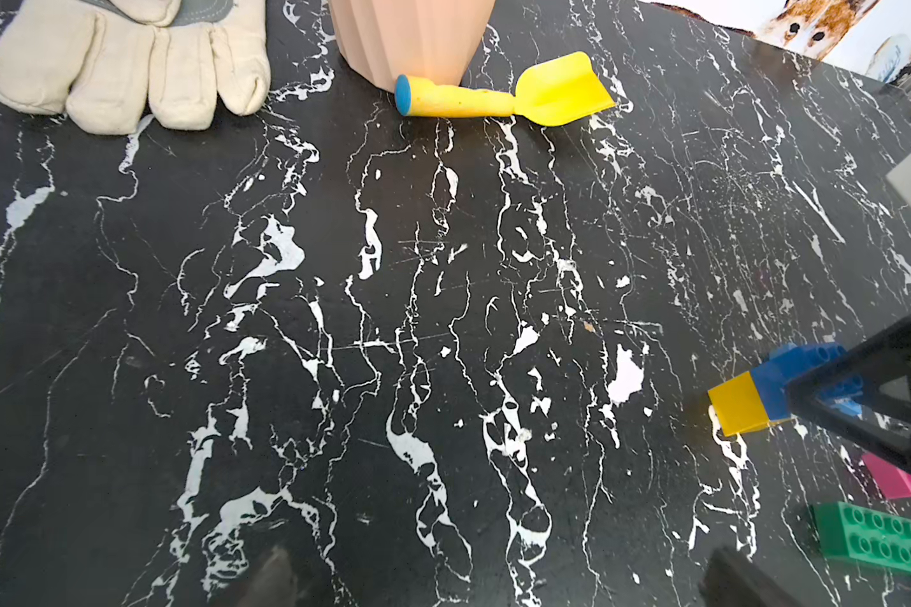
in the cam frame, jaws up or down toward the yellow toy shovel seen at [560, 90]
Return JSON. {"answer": "up"}
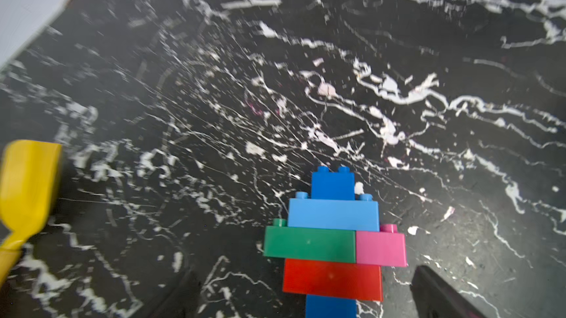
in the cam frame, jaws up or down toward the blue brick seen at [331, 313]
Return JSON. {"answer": "down"}
